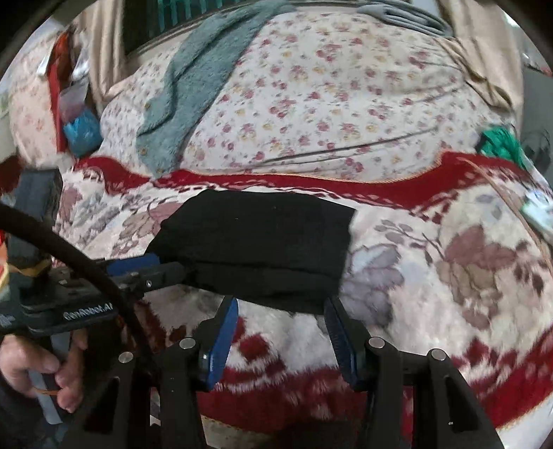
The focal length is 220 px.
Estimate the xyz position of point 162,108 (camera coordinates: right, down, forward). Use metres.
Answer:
(-0.370, -0.390, 0.569)

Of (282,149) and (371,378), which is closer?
(371,378)

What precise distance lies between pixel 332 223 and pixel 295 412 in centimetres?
18.3

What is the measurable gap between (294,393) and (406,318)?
133 mm

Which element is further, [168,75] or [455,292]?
[168,75]

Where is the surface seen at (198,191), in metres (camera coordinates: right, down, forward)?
(-0.170, -0.075, 0.451)

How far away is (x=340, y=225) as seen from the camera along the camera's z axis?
0.699 feet

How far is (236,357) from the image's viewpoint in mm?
166

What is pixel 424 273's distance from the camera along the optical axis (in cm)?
22.9

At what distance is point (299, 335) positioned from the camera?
17.8cm

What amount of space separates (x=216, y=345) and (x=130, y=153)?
0.864 m

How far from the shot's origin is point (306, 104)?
1.665 ft

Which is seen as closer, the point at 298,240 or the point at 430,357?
the point at 430,357

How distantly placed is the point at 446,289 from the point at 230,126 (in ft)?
1.973

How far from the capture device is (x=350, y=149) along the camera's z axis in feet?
1.561

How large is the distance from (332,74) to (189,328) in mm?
631

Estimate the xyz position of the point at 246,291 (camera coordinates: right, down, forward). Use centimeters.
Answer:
(-2.7, 6.0, 18.8)

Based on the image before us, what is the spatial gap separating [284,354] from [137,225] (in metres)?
0.334

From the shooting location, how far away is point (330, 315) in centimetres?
10.2

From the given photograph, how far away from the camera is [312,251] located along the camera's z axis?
0.631ft

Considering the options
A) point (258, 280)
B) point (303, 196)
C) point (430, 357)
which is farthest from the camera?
point (303, 196)

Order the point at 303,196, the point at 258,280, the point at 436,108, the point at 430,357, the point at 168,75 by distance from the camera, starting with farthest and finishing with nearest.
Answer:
1. the point at 168,75
2. the point at 436,108
3. the point at 303,196
4. the point at 258,280
5. the point at 430,357

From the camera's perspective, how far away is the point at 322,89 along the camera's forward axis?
0.495 metres
